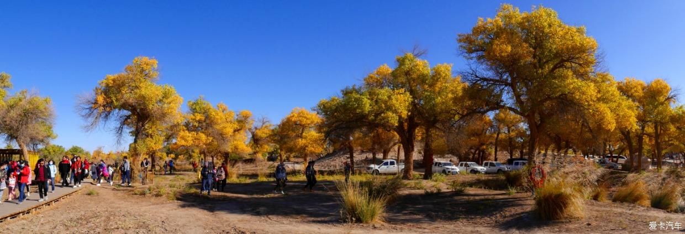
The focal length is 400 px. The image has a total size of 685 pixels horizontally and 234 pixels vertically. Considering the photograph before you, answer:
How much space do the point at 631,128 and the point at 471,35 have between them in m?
13.3

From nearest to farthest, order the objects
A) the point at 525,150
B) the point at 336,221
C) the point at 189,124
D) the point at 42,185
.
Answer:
the point at 336,221, the point at 42,185, the point at 189,124, the point at 525,150

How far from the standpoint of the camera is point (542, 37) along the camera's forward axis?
1488cm

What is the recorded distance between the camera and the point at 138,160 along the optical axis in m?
21.7

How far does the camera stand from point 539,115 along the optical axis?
16.2m

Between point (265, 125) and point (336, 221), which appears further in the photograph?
point (265, 125)

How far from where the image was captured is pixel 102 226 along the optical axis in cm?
960

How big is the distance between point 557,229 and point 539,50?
8231 millimetres

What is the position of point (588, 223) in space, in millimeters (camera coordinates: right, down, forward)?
(5689, 2457, 9203)

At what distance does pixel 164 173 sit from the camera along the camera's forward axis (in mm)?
37562

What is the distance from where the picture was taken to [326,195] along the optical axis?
18.0 m

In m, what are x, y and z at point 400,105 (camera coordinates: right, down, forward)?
(2.97, -0.57, 20.44)

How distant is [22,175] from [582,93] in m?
18.9

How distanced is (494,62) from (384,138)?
17.8 meters

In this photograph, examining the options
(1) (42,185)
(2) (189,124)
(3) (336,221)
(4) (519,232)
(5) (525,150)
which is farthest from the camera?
(5) (525,150)

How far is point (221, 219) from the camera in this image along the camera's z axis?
11383mm

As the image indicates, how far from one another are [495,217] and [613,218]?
8.81ft

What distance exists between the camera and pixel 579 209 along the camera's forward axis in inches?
374

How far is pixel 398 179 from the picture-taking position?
51.9 feet

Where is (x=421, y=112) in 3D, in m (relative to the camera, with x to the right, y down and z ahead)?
(4.38, -0.25, 22.11)

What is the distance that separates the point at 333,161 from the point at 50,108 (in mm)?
30371

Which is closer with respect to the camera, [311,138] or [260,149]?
[311,138]

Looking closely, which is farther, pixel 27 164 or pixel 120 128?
pixel 120 128
